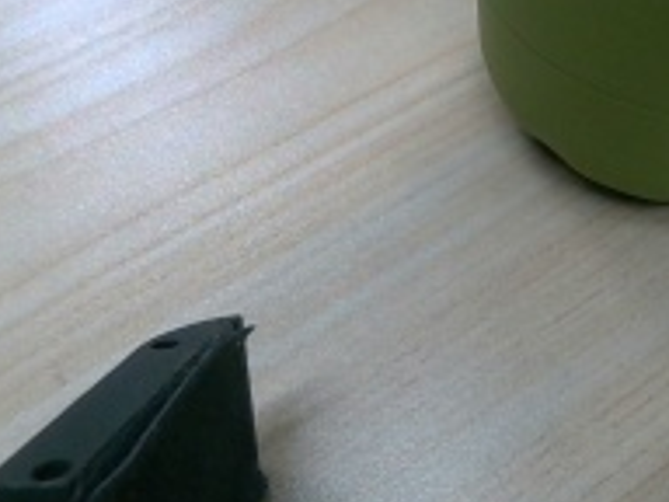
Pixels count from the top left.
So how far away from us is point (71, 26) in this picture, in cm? 16.3 cm
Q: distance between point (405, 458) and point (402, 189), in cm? 4.6 cm
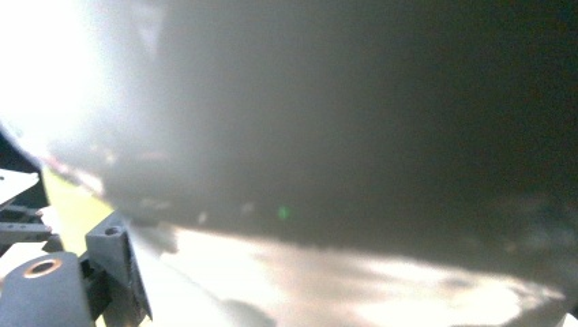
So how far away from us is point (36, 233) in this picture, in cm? 29.6 cm
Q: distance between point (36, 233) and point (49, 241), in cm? 1.7 cm
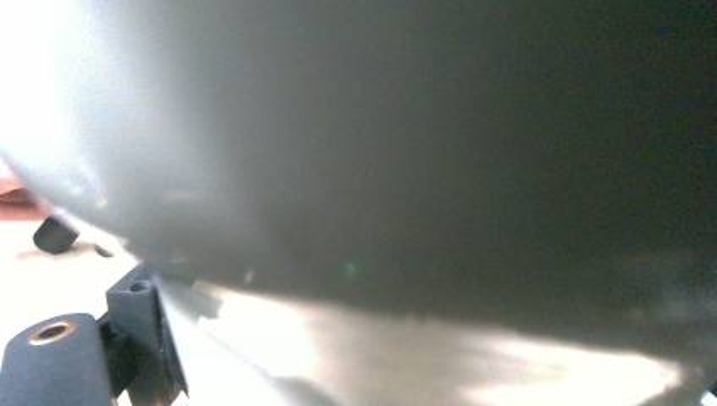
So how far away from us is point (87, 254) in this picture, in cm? 27.6 cm
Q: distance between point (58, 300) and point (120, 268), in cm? 4.0 cm
